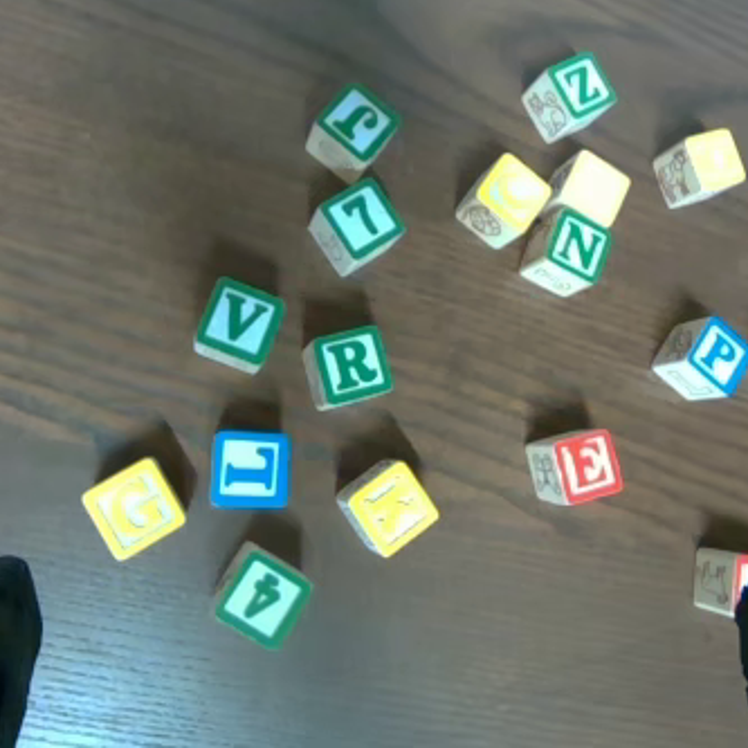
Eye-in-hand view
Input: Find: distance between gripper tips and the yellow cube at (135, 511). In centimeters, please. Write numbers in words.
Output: Twenty-one centimetres.
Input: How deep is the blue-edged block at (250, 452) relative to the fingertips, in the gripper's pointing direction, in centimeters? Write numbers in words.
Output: Eighteen centimetres.
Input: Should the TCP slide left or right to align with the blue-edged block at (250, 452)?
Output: Left.
